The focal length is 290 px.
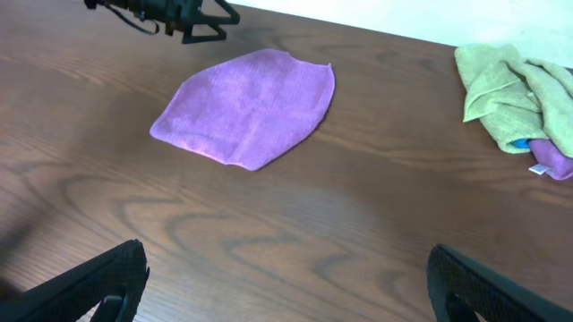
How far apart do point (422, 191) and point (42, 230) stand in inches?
23.71

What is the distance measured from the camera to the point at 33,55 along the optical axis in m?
0.65

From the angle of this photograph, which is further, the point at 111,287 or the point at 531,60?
the point at 531,60

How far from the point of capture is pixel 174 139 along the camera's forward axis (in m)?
0.52

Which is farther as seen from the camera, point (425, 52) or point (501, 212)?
point (425, 52)

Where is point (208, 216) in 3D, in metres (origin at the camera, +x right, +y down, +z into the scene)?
(-0.119, 0.089, 0.455)

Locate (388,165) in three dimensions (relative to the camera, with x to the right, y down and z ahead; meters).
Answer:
(0.178, 0.010, 0.497)

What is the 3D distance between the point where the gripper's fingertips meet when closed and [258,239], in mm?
353

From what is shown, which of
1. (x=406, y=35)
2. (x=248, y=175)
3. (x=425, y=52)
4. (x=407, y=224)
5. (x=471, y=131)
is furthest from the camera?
(x=406, y=35)

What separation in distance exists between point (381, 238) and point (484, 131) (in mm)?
297

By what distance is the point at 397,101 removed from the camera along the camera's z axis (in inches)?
22.36

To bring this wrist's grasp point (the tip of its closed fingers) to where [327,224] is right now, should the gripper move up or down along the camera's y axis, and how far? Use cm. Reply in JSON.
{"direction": "down", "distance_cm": 6.4}

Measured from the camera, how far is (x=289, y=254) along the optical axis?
0.42 meters

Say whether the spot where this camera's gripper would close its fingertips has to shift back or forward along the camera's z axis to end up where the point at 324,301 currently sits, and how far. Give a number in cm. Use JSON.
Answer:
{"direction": "forward", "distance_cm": 29.7}

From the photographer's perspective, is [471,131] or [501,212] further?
[471,131]

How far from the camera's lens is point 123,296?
0.08m

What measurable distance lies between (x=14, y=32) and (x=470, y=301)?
989mm

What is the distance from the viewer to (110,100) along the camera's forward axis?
579mm

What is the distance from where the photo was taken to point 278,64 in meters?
0.62

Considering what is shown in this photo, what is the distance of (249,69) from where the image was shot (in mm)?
601

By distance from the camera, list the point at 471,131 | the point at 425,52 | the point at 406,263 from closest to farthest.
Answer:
the point at 406,263 → the point at 471,131 → the point at 425,52

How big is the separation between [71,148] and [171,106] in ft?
0.63

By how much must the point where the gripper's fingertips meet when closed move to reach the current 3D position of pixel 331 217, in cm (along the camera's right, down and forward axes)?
(7.4, 5.6, 35.6)

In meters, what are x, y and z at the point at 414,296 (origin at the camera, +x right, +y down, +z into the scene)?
(0.177, 0.187, 0.393)

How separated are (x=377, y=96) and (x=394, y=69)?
3.56 inches

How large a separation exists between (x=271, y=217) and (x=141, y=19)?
13.98 inches

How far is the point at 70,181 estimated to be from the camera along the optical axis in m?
0.49
